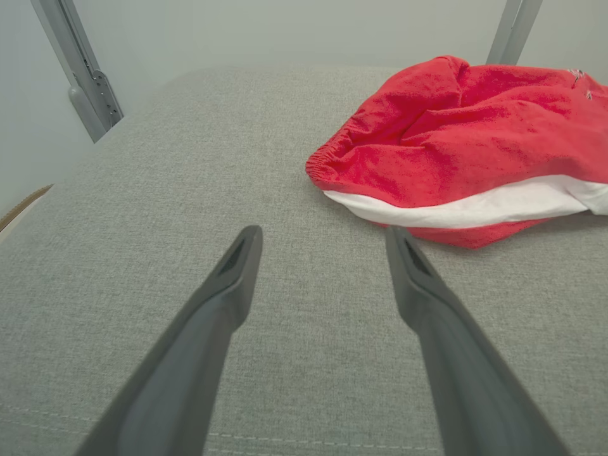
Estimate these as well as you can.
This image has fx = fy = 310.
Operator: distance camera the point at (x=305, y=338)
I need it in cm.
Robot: The camera is separated from the point at (x=305, y=338) by 17.9 centimetres.
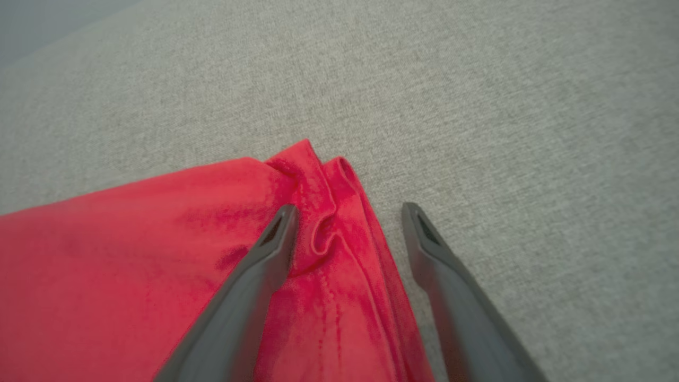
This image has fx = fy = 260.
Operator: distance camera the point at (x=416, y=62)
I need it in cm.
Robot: The camera is separated from the point at (x=416, y=62) by 12.7 centimetres.
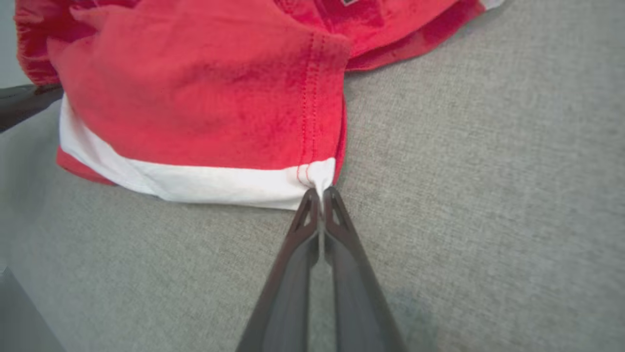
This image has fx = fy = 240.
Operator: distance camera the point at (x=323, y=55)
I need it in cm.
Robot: The camera is separated from the point at (x=323, y=55) by 10.9 centimetres.
